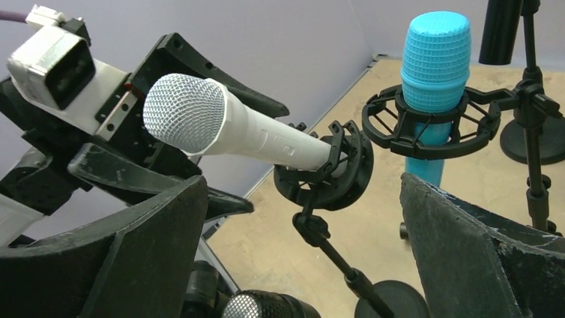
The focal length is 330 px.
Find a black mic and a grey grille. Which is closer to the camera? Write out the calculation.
Black mic: at (250, 303), depth ~ 22.3 cm
Grey grille: at (184, 104), depth ~ 18.2 cm
Depths: 18.2 < 22.3
Closer: grey grille
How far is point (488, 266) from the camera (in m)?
0.077
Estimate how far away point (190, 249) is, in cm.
12.5
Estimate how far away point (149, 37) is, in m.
0.657
